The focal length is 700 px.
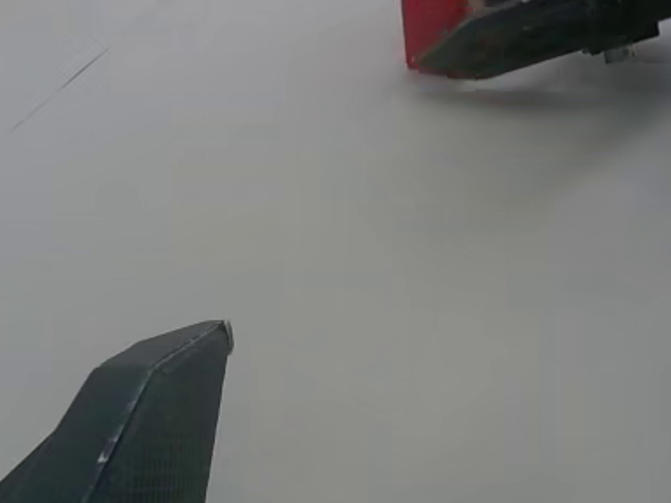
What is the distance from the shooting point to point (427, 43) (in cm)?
27.8

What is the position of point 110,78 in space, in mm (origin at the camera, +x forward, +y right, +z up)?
(330, -102, 79)

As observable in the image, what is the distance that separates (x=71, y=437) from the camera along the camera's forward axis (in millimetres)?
67

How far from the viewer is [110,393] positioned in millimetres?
72

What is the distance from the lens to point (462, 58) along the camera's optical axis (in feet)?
0.88

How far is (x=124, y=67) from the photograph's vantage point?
33.4 centimetres

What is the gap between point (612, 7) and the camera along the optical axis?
0.783ft

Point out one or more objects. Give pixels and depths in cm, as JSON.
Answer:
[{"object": "red cube", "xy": [441, 7], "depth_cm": 26.8}]

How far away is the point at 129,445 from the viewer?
2.64 inches

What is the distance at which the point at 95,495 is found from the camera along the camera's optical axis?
0.06 m

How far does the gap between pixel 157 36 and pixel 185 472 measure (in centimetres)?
30.8

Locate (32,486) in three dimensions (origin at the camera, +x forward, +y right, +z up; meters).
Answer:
(0.063, -0.027, -0.021)
